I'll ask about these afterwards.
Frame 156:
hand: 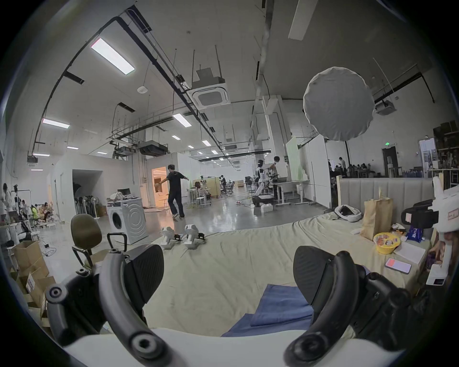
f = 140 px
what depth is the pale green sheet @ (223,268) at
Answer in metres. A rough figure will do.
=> 0.7
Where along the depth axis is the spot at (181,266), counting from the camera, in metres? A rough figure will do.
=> 0.7
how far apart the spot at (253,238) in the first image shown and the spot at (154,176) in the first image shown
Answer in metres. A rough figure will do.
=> 7.6
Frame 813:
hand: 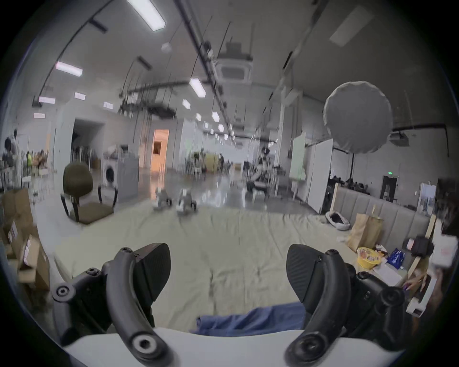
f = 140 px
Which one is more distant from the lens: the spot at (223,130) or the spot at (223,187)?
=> spot at (223,130)
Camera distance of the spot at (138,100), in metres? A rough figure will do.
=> 5.1
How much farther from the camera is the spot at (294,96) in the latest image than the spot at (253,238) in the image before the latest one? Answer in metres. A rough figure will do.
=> 2.8
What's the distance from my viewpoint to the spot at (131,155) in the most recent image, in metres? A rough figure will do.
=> 2.2
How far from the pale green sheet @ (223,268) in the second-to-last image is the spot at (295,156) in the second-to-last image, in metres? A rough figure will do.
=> 4.3
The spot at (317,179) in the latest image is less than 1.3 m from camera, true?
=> No
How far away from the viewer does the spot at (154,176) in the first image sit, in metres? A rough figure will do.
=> 7.1
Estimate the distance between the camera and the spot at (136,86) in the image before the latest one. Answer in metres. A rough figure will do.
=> 3.6
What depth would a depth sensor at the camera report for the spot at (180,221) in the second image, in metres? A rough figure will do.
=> 0.9
